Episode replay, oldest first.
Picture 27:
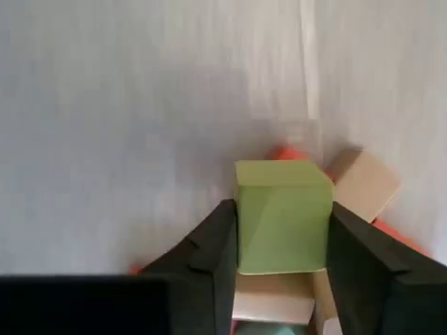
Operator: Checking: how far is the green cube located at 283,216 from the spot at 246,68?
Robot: The 3D distance between the green cube located at 283,216 and the spot at 246,68 comes to 0.082 metres.
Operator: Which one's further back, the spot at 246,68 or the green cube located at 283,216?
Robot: Comparing how far the spot at 246,68 and the green cube located at 283,216 are from the camera, the farther is the spot at 246,68.
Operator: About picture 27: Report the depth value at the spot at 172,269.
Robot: In camera coordinates, the spot at 172,269 has a depth of 0.061 metres.
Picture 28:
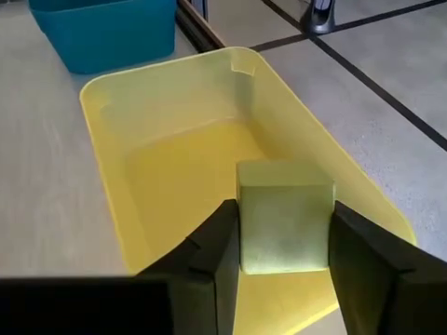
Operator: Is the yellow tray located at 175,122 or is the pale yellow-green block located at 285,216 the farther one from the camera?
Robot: Of the yellow tray located at 175,122 and the pale yellow-green block located at 285,216, the one sitting further away is the yellow tray.
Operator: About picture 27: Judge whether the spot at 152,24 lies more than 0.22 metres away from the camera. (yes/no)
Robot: no
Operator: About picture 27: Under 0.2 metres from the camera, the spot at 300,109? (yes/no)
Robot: yes
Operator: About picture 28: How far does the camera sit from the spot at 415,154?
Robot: The camera sees the spot at 415,154 at a depth of 1.343 metres.
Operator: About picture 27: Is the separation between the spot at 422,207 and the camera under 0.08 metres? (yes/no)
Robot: no
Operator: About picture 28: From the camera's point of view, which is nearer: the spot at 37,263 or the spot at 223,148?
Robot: In the depth comparison of the spot at 37,263 and the spot at 223,148, the closer one is the spot at 37,263.
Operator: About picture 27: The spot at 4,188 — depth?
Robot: From where the picture was taken, the spot at 4,188 is about 0.155 metres away.
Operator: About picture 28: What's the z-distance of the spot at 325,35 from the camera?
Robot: Along the camera's viewing axis, the spot at 325,35 is 2.025 metres out.
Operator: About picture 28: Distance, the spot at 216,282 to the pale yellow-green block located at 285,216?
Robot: The direct distance between the spot at 216,282 and the pale yellow-green block located at 285,216 works out to 0.036 metres.
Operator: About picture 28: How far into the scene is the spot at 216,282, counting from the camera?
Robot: Along the camera's viewing axis, the spot at 216,282 is 0.064 metres out.
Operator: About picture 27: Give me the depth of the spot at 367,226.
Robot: The distance between the lens and the spot at 367,226 is 0.080 metres.
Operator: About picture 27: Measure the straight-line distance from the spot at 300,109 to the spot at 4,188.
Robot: The estimated distance from the spot at 4,188 to the spot at 300,109 is 0.150 metres.
